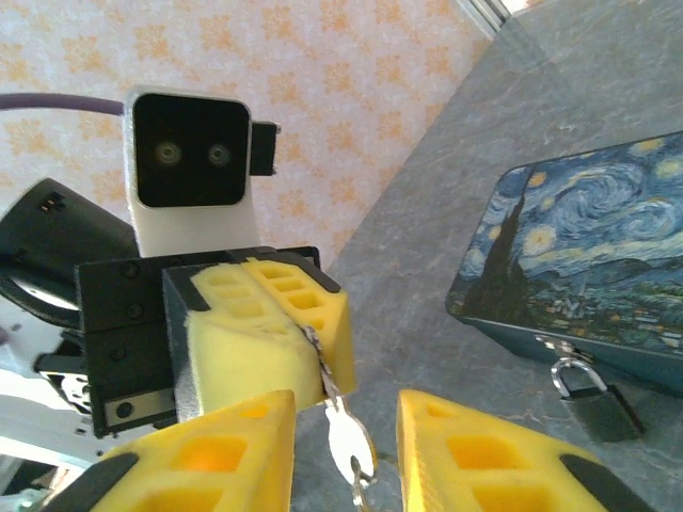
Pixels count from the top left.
Work out how far the padlock at (599, 403) is from the camera's viewpoint.
Answer: about 0.230 metres
The point at (432, 315): less than 0.8 metres from camera?
Answer: yes
What's the depth of the point at (273, 51) in this frame?
Answer: about 0.655 metres
How far are the point at (343, 210) and the point at (424, 409) from each other?
Answer: about 0.687 metres
For this image, determine the depth of the blue painted tin at (599, 235).
Answer: about 0.230 metres
